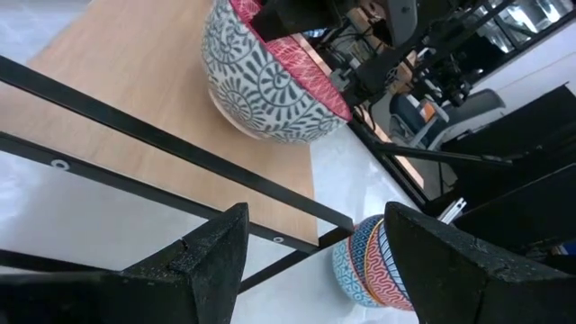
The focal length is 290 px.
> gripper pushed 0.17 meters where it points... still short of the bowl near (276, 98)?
no
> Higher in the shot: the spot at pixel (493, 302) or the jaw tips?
the jaw tips
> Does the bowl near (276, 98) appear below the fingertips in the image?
no
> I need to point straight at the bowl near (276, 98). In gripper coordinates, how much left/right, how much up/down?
left 1.8 centimeters, up 3.5 centimeters
